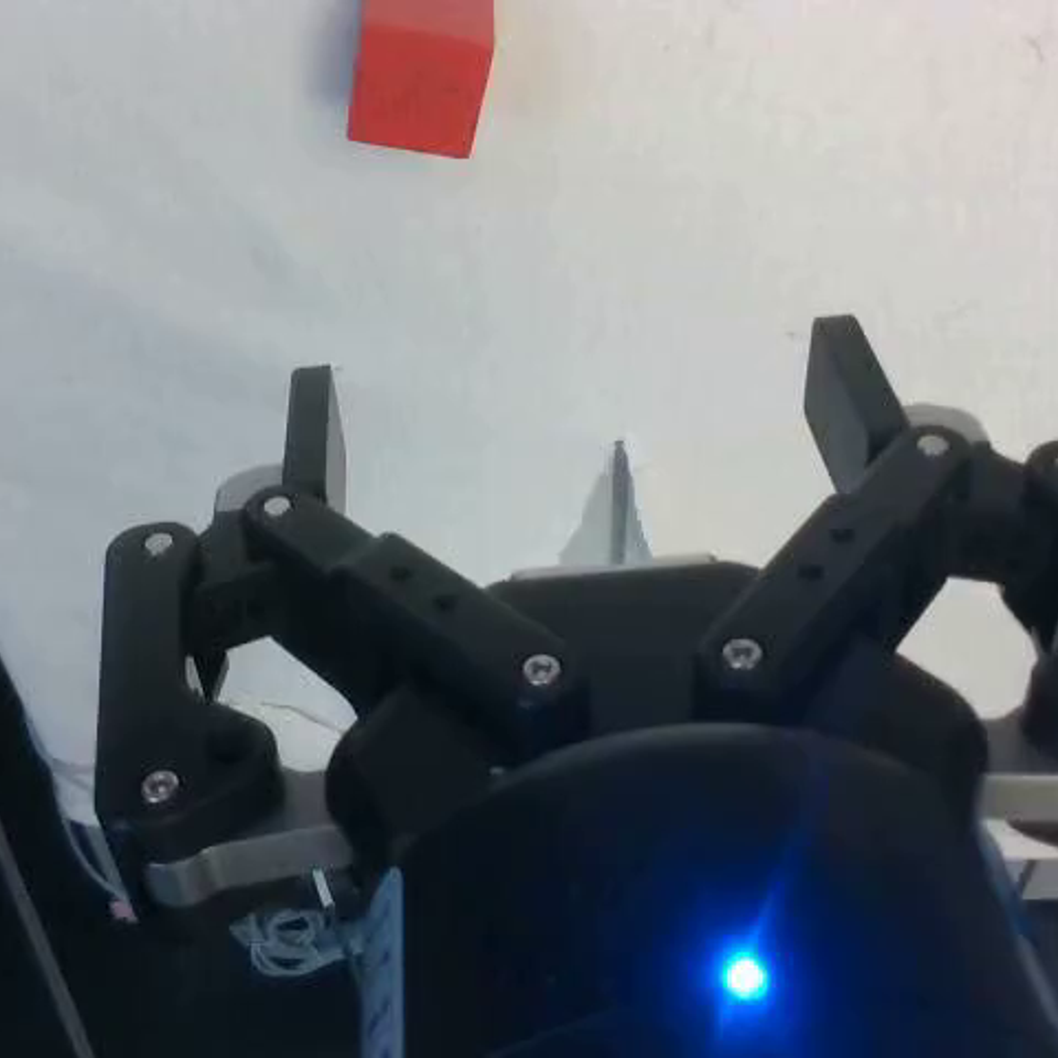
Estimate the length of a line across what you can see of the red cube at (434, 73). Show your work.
Actual size ≈ 4.8 cm
Edges: (357, 64), (486, 80)
Size in the image = sqrt((486 - 357)^2 + (80 - 64)^2) = 130 px
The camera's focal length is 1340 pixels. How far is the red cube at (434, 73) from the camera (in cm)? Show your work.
Distance from the camera = focal length * actual size / size in the image = 1340 * 4.8 / 130 = 49.5 cm
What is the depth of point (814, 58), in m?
0.55
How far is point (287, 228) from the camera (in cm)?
61.1
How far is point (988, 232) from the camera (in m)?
0.61
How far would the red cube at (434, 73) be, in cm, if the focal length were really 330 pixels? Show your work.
Distance from the camera = focal length * actual size / size in the image = 330 * 4.8 / 130 = 12.2 cm
